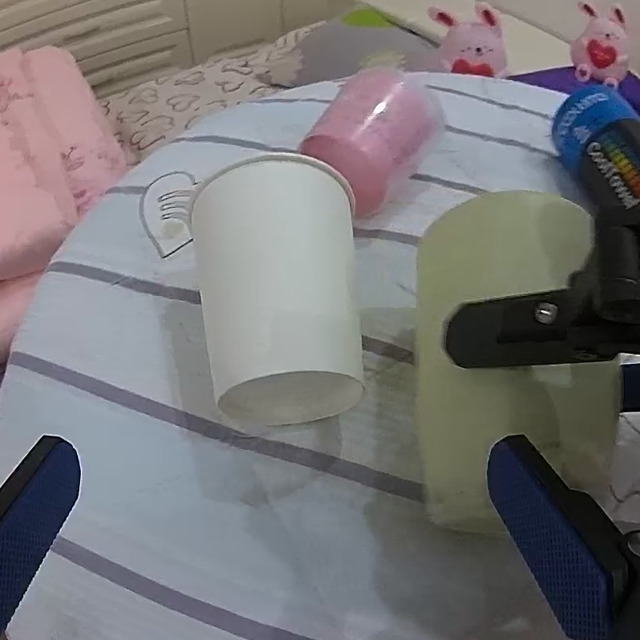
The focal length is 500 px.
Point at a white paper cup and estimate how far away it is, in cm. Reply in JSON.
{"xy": [276, 292], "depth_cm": 16.5}
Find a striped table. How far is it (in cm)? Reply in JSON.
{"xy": [260, 581], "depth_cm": 14.9}
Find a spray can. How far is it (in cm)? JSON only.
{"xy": [621, 147], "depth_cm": 22.4}
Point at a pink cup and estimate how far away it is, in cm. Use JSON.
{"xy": [372, 139], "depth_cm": 23.5}
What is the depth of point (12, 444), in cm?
18.7
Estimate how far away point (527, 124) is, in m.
0.327
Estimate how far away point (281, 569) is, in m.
0.152
